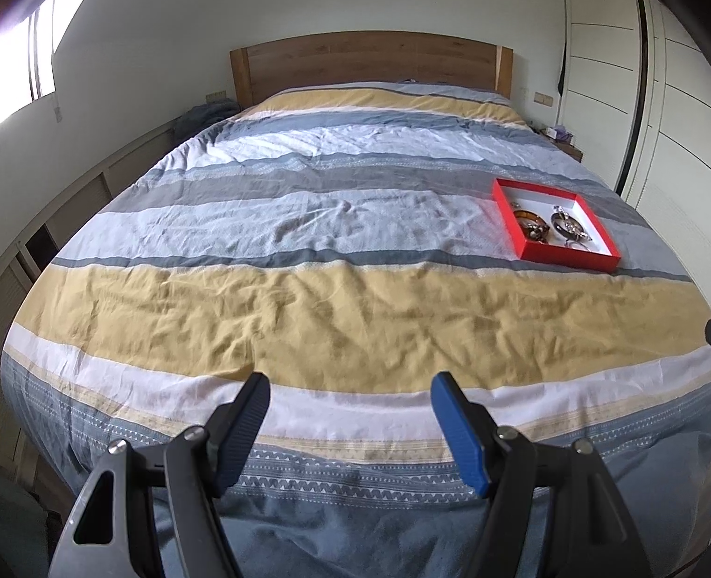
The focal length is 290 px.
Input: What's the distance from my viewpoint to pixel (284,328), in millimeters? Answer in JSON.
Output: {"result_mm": 297}
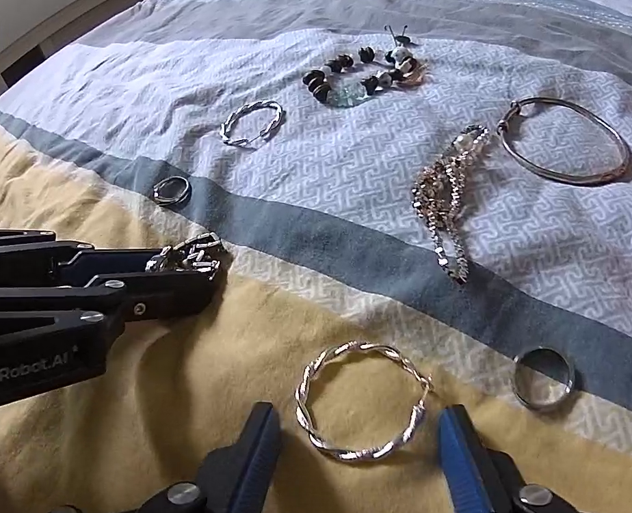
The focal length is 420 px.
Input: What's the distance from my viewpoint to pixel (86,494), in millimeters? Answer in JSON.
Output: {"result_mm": 118}
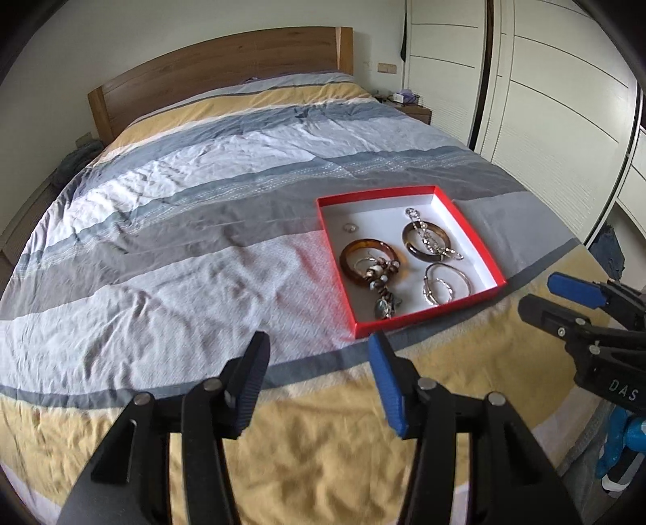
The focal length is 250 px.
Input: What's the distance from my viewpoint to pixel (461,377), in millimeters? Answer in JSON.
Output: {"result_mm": 215}
